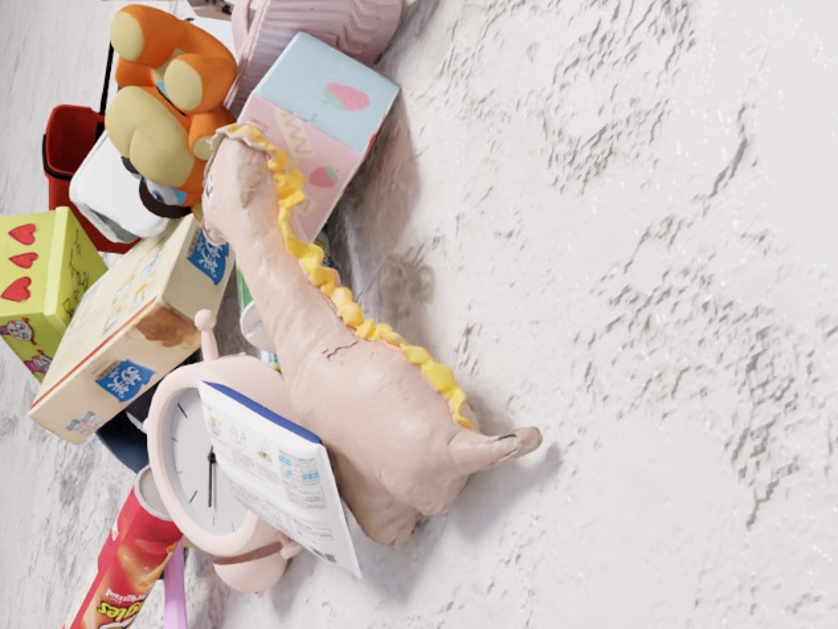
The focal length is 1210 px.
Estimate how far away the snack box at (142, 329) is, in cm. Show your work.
Endpoints: (37, 424), (218, 243)
Physical size ~ 21.6 cm
Apparent size = sqrt((218 - 37)**2 + (424 - 243)**2) = 256 px
Depth = focal length * physical size / apparent size = 1210 * 21.6 / 256 = 102.1 cm
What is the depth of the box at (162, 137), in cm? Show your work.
Endpoints: (171, 14), (113, 243)
Physical size ~ 20.5 cm
Apparent size = sqrt((171 - 113)**2 + (243 - 14)**2) = 236 px
Depth = focal length * physical size / apparent size = 1210 * 20.5 / 236 = 105.1 cm
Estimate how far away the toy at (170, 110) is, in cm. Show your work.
Endpoints: (174, 16), (163, 215)
Physical size ~ 14.1 cm
Apparent size = sqrt((174 - 163)**2 + (215 - 16)**2) = 199 px
Depth = focal length * physical size / apparent size = 1210 * 14.1 / 199 = 85.7 cm
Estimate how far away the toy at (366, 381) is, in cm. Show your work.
Endpoints: (216, 144), (524, 456)
Physical size ~ 24.0 cm
Apparent size = sqrt((524 - 216)**2 + (456 - 144)**2) = 438 px
Depth = focal length * physical size / apparent size = 1210 * 24.0 / 438 = 66.3 cm
